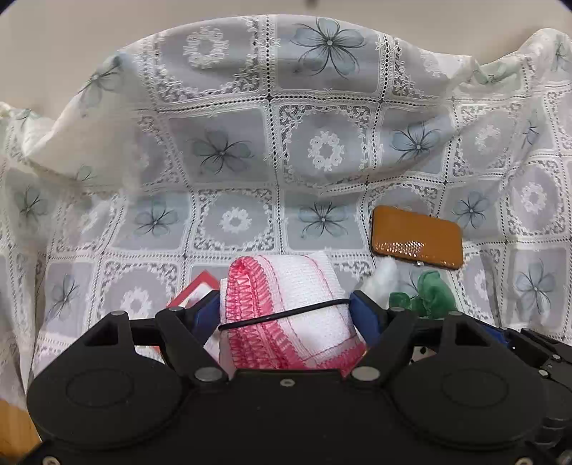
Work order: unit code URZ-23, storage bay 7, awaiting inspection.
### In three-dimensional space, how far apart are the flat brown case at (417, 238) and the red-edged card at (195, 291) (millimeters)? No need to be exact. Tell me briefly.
My estimate is 302 mm.

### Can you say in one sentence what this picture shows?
A black gripper is in front of a pink and white striped bundle with a black band around it, with a few other items nearby on a patterned grey and white cloth.

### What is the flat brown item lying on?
A patterned grey and white cloth.

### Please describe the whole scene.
A grey and white cloth with flowers and lace-like patterns is spread out and bunched up at the back. On it are a pink and white striped bundle with a black band, a flat brown item, something green and something with a red edge. The black parts of a gripper fill the bottom of the view.

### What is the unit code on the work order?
The unit code is URZ-23.

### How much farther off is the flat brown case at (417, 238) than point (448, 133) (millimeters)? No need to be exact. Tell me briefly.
Around 64 mm, I think.

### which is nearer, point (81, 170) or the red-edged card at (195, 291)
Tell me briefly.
The red-edged card at (195, 291) sits closer.

